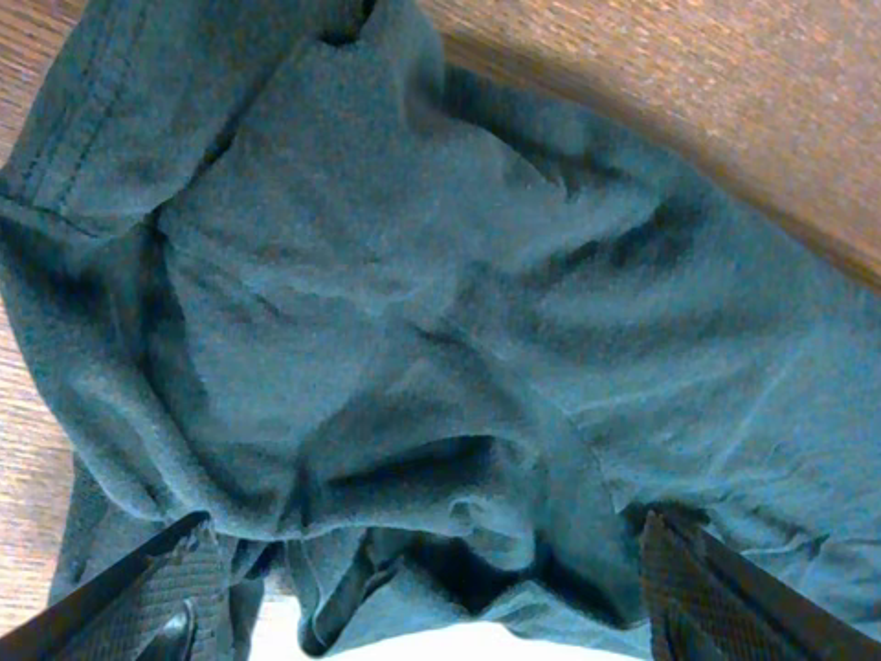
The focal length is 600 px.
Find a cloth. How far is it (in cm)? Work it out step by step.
Location: (415, 329)
Edges: (500, 622), (502, 87)
Apparent size = sqrt((502 - 500)**2 + (622 - 87)**2) = 535 px
Physical size ~ 17.8 cm
Distance = focal length * physical size / apparent size = 600 * 17.8 / 535 = 20.0 cm
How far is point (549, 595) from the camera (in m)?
0.208
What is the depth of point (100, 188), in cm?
14.1
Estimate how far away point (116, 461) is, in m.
0.158
